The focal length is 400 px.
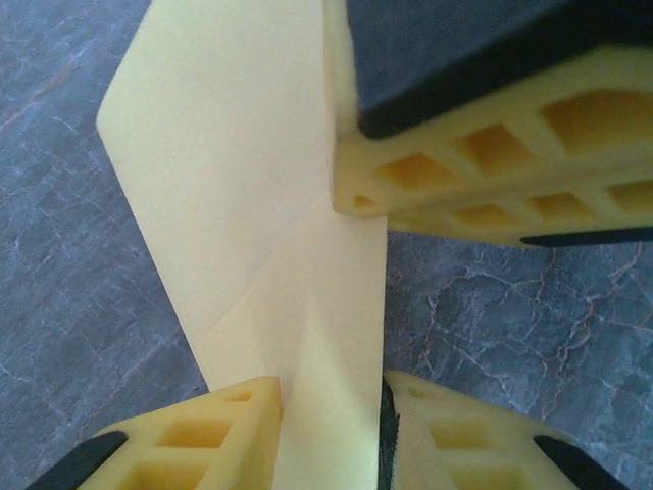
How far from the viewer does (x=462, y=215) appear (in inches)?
2.77

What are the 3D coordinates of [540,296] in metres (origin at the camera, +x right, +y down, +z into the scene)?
(0.064, 0.015, 0.117)

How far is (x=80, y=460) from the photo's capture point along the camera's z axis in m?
0.058

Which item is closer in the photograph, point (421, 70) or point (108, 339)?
point (421, 70)

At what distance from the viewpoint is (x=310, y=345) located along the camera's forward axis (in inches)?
3.54

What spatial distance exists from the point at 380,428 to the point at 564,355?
2.33 inches

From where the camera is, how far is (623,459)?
0.097 metres

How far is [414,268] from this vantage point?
0.129 metres

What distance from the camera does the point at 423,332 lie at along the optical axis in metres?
0.120

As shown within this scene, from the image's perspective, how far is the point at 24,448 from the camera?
12.9 centimetres

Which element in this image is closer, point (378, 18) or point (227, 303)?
point (378, 18)

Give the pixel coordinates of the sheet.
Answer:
(236, 184)

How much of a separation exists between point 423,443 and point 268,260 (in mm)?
54

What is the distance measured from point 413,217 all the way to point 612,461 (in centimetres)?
8.3

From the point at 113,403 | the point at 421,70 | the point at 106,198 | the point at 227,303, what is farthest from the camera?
the point at 106,198

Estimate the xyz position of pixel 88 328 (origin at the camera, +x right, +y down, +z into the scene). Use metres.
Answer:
(-0.084, 0.030, 0.144)

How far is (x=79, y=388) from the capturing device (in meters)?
0.135

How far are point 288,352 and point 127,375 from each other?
0.234 feet
